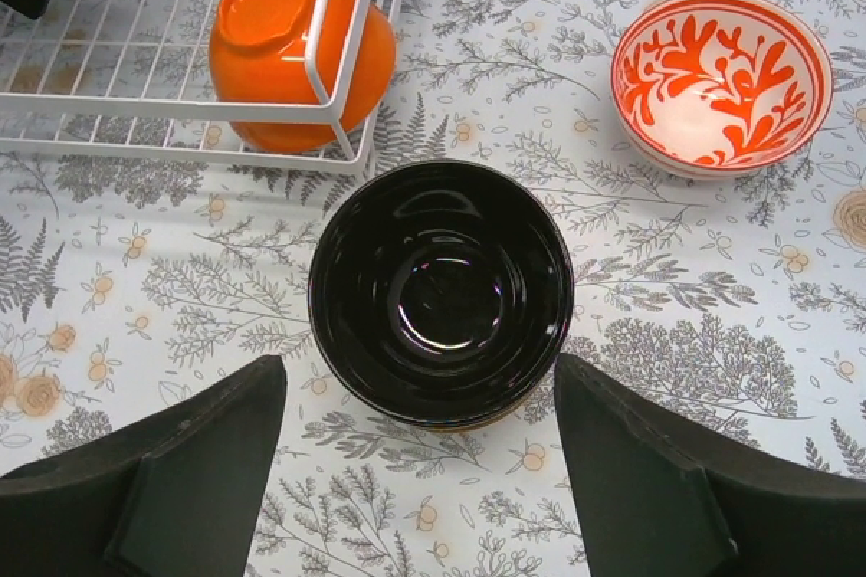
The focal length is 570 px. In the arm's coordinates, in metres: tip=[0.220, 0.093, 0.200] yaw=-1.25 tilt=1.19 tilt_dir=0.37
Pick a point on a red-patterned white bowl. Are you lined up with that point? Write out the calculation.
Red-patterned white bowl: pixel (721, 76)
Where the gripper would land, going straight down: (451, 410)
Offset right in the picture ~ 0.165 m
Offset up in the picture ~ 0.209 m
Picture right, in the arm's axes = (cos(yaw), sin(yaw)) = (cos(-1.25), sin(-1.25)) = (0.315, -0.949)
Picture up, in the arm's axes = (-sin(yaw), cos(yaw)) = (0.949, 0.315)
Move = offset right * picture right + offset up * picture up = 0.165 * (0.315, -0.949) + 0.209 * (0.949, 0.315) = (0.250, -0.091) m
New position = tip + move = (0.220, 0.093) + (0.250, -0.091) = (0.470, 0.002) m
Distance to move = sqrt(0.250**2 + (-0.091)**2) = 0.266 m
Lined up (within 0.02 m)? 0.266 >= 0.02, so no
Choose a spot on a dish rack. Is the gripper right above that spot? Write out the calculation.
Dish rack: pixel (104, 76)
Where the gripper would land, going straight down: (451, 410)
Offset right in the picture ~ -0.276 m
Offset up in the picture ~ 0.271 m
Picture right, in the arm's axes = (cos(yaw), sin(yaw)) = (cos(-1.25), sin(-1.25)) = (0.315, -0.949)
Picture up, in the arm's axes = (-sin(yaw), cos(yaw)) = (0.949, 0.315)
Move = offset right * picture right + offset up * picture up = -0.276 * (0.315, -0.949) + 0.271 * (0.949, 0.315) = (0.170, 0.347) m
New position = tip + move = (0.220, 0.093) + (0.170, 0.347) = (0.390, 0.440) m
Distance to move = sqrt(0.170**2 + 0.347**2) = 0.386 m
Lined up (within 0.02 m)? 0.386 >= 0.02, so no
